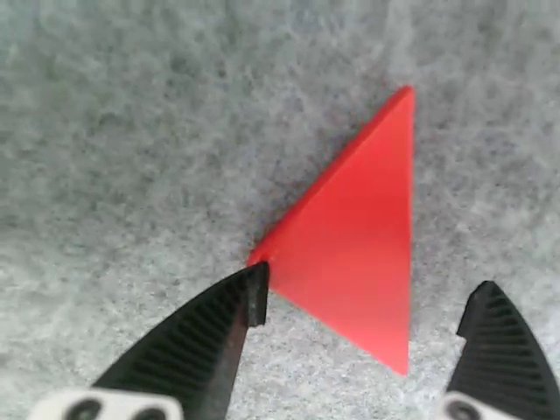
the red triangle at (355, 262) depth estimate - 12.1 cm
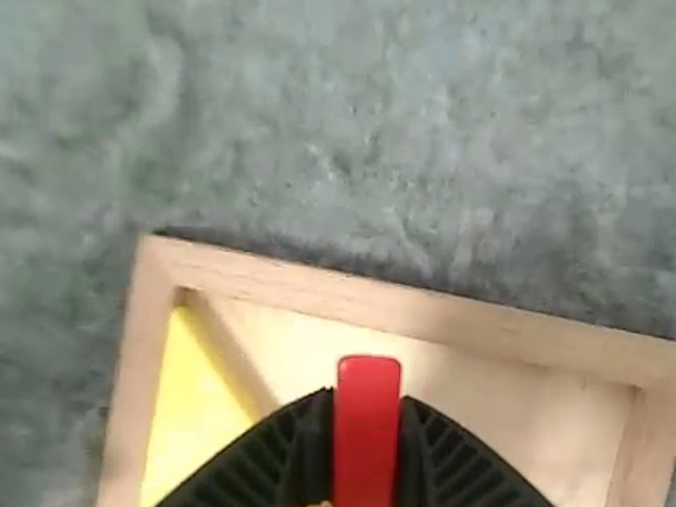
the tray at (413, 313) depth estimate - 15.6 cm
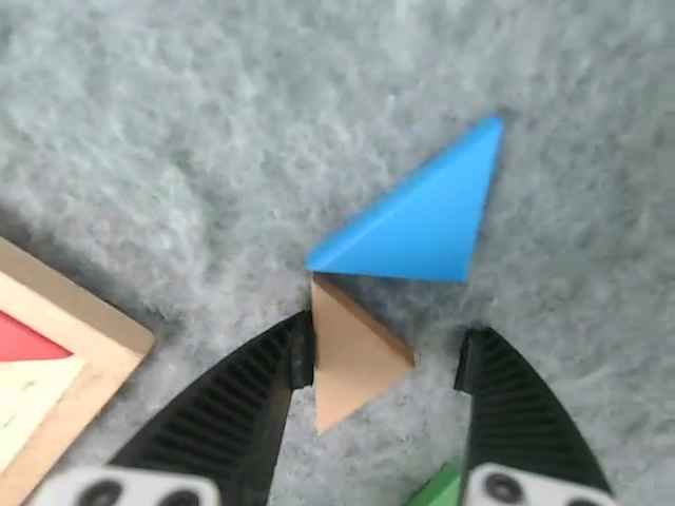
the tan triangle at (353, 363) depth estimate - 11.4 cm
